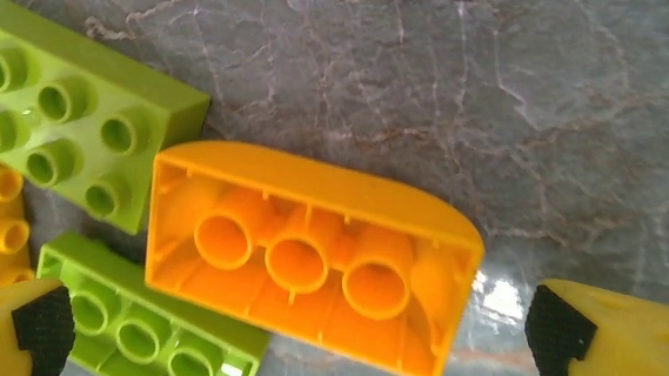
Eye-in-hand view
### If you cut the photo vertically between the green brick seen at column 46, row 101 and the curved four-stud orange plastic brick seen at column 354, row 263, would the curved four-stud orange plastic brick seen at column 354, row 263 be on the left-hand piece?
no

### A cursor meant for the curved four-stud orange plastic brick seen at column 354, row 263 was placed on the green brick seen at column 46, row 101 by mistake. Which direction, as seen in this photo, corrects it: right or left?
right

